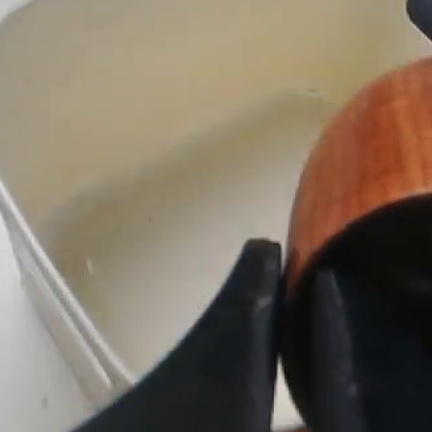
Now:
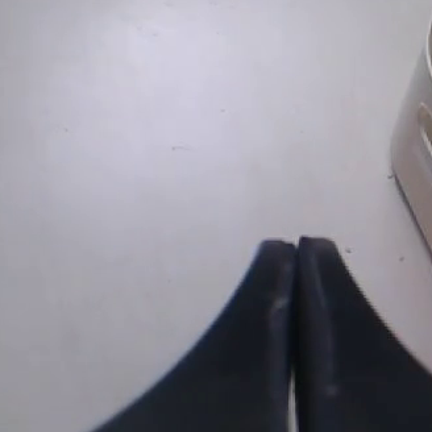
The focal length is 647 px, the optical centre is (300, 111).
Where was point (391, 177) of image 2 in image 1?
[27, 285]
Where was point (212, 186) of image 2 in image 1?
out of view
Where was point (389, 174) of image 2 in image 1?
[23, 282]
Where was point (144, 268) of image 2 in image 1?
out of view
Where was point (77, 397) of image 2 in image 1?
out of view
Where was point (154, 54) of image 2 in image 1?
out of view
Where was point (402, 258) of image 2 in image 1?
[47, 401]
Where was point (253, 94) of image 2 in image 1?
out of view
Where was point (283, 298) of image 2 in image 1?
on the gripper
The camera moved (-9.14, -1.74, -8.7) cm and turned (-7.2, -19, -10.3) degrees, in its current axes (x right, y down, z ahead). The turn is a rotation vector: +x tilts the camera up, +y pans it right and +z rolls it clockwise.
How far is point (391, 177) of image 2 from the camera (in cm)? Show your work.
Match in image 1: (27, 285)
Lens distortion: small
With the camera's turn undone = (27, 285) rotated by (7.2, 19, 10.3) degrees = (242, 162)
Parallax in x = 242 - 391 = -149 px
Pixels from centre = 242 - 300 = -58 px
Depth = (focal length * move right - pixels from centre * move ahead) / parallax = (647 * (-9.14) - (-58) * (-8.7)) / (-149) = (-5913.58 - 504.6) / (-149) = -6418.18 / (-149) = 43.1 cm
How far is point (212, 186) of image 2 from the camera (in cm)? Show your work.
Match in image 1: out of view, so can't triangulate
Depth: about 42.9 cm
